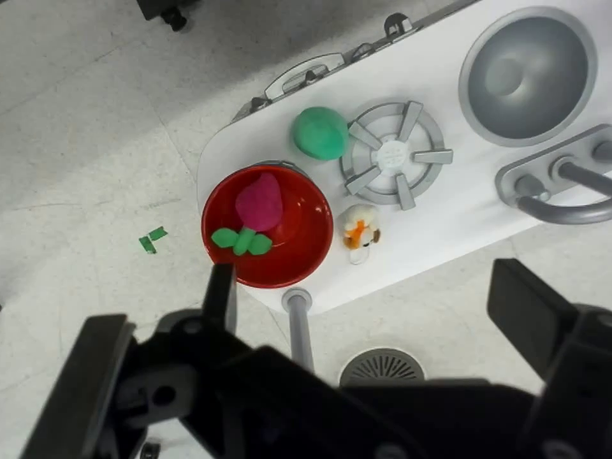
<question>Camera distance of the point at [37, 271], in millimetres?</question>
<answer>approx. 1139 mm</answer>
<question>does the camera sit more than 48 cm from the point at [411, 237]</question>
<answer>yes</answer>
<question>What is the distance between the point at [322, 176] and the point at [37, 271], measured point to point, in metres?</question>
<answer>approx. 0.883 m</answer>
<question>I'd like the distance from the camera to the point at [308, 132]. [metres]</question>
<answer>approx. 0.551 m</answer>
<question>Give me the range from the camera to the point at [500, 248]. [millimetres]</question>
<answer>approx. 1144 mm</answer>
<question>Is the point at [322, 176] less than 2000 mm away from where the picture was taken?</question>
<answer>yes</answer>
